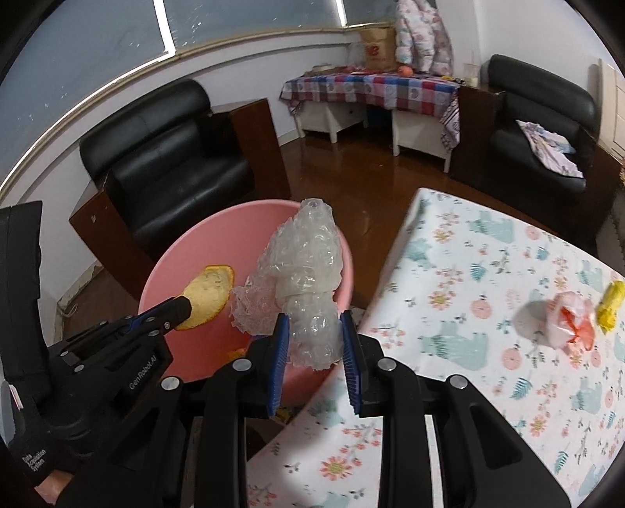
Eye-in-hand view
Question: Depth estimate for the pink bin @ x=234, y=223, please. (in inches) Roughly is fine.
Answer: 12in

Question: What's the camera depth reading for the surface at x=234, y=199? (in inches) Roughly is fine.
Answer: 37in

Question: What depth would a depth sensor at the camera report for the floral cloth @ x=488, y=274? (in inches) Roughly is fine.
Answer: 8in

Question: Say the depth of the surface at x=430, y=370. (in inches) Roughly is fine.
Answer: 6in

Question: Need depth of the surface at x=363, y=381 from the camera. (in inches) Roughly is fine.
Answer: 3in

